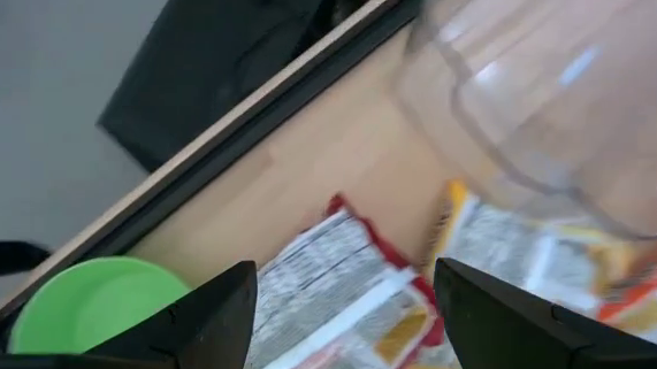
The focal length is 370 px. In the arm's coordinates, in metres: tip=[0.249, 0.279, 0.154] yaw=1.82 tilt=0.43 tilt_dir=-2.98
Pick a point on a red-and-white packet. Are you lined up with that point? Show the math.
Red-and-white packet: at (340, 300)
Going straight down, the gripper lands at: (320, 255)
Gap right in the image ≈ 0.011 m
Gap up in the image ≈ -0.026 m
Image right, in the arm's axes = (cos(yaw), sin(yaw)) = (cos(1.82), sin(1.82)) = (-0.247, 0.969)
Image up, in the arm's axes = (-sin(yaw), cos(yaw)) = (-0.969, -0.247)
Move = gap right × image right + gap up × image up = 0.011 × (-0.247, 0.969) + (-0.026) × (-0.969, -0.247) = (0.022, 0.017) m
Target = tip + move = (0.249, 0.279) + (0.022, 0.017) = (0.271, 0.296) m
Length of the move = √(0.022² + 0.017²) = 0.028 m
Lined up (within 0.02 m)? 0.028 ≥ 0.02, so no
